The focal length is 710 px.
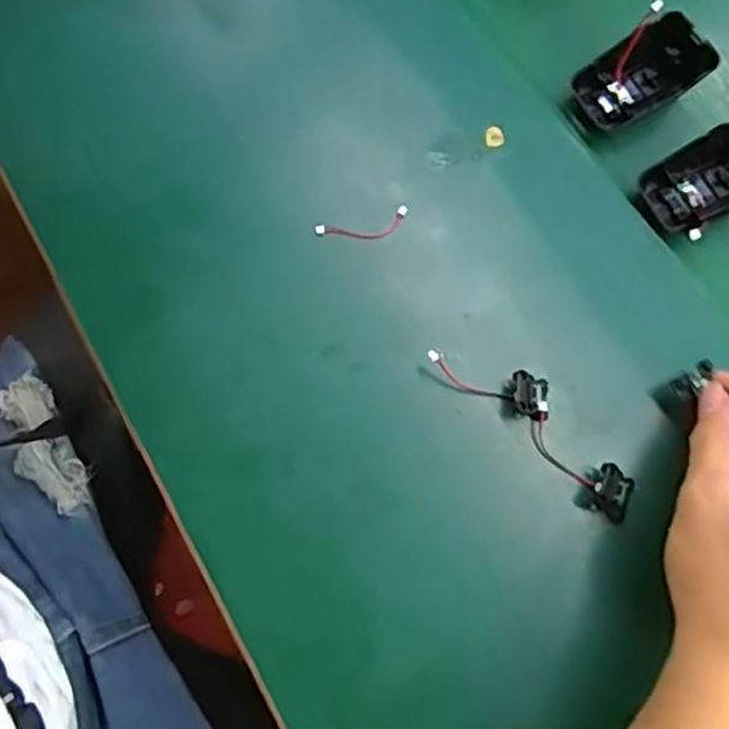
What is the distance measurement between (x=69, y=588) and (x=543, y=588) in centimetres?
28.6

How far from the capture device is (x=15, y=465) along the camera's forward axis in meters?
0.458

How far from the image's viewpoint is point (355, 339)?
0.385 meters

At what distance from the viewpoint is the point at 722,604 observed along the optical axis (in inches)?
12.08

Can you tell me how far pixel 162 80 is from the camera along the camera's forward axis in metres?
0.494

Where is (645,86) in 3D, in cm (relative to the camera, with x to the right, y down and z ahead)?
(16.3, -16.6, 42.5)

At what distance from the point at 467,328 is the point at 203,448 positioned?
0.154m

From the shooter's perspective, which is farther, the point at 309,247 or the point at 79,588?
the point at 79,588

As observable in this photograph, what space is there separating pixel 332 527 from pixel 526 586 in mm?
95

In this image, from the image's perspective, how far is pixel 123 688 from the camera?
43.5cm

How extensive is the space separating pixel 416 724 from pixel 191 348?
0.208m

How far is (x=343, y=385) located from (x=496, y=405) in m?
0.079

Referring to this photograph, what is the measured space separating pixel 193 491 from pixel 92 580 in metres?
0.148

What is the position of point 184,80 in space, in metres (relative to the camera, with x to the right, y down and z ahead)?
(-0.137, -0.214, 0.498)

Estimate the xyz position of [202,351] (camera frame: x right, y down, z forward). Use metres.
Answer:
(-0.091, -0.009, 0.383)

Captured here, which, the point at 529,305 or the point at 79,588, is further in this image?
the point at 79,588

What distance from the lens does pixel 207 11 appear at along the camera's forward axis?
453 mm

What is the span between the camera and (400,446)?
38.0 cm

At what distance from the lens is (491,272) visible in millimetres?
397

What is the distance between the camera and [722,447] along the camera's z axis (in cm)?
33.7
